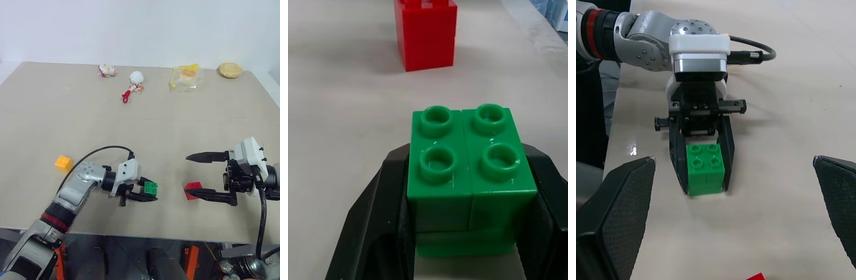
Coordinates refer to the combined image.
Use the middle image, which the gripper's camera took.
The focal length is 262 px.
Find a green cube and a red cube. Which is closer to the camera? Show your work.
Green cube: pixel (472, 168), depth ≈ 7.2 cm
Red cube: pixel (424, 25), depth ≈ 14.6 cm
Comparison: 7.2 < 14.6
Answer: green cube
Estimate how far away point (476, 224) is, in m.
0.075
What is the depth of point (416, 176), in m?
0.071
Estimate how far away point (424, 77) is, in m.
0.160
